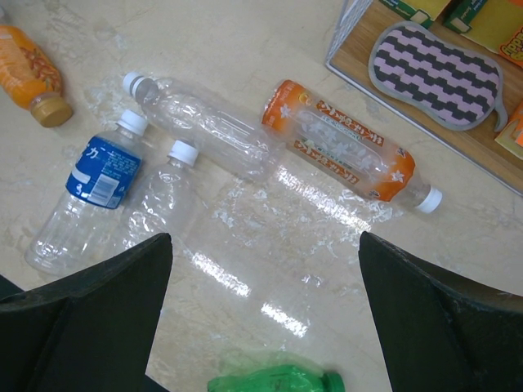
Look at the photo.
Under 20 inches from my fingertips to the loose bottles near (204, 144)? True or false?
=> true
